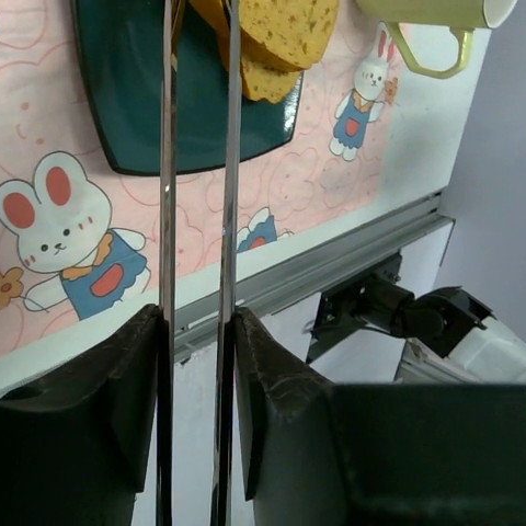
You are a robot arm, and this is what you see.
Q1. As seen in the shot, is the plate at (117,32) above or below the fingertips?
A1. Above

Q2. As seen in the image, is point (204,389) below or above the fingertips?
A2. Below

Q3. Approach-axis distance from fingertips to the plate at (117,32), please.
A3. 15.6 centimetres

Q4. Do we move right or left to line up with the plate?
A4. Left

